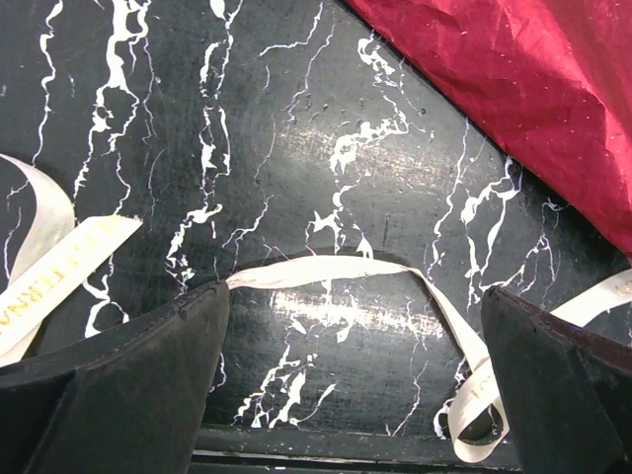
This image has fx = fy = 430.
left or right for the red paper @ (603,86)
Right, I think.
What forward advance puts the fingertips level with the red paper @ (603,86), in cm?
Approx. 17.9 centimetres.
